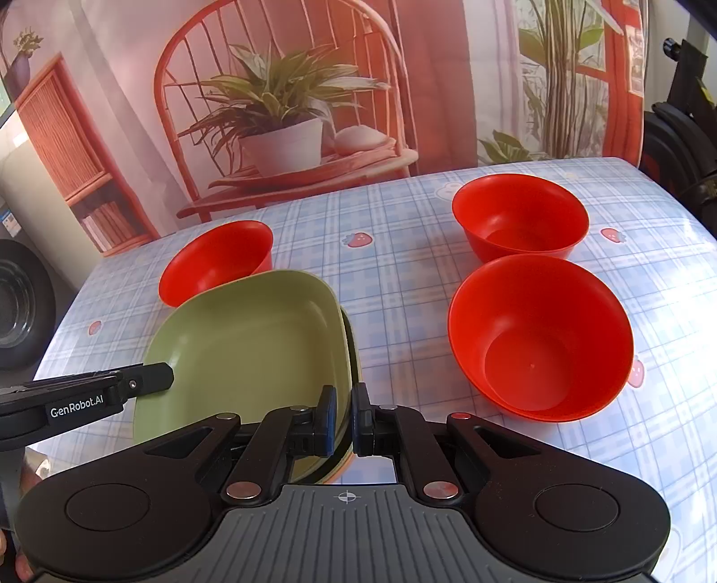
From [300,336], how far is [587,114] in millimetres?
643

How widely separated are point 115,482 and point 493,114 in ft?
2.07

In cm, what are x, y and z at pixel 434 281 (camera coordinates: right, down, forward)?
(7.5, -2.7, 27.0)

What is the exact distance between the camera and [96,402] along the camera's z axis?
0.409 ft

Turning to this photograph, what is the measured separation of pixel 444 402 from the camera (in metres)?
0.20

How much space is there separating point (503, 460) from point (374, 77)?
0.53 metres

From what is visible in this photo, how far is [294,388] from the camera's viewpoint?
17.3 cm

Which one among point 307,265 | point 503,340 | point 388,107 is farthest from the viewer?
point 388,107

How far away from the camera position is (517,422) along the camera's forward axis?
0.587ft

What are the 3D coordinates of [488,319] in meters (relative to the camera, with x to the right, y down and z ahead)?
(0.096, 0.004, 0.209)

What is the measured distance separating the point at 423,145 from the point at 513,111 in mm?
180

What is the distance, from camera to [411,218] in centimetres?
33.4

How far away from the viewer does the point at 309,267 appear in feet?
1.05

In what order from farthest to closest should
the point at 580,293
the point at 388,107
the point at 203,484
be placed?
the point at 388,107, the point at 580,293, the point at 203,484

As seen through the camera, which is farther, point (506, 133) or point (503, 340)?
point (506, 133)

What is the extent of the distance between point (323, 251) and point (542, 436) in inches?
10.06

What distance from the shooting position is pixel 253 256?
0.31 meters

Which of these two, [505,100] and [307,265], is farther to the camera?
[505,100]

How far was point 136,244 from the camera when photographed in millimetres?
627

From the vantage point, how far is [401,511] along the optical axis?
5.1 cm

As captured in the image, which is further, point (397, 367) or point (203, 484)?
point (397, 367)

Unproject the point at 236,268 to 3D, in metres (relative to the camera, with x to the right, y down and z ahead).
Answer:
(-0.108, -0.045, 0.322)

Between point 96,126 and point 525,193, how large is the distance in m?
0.68
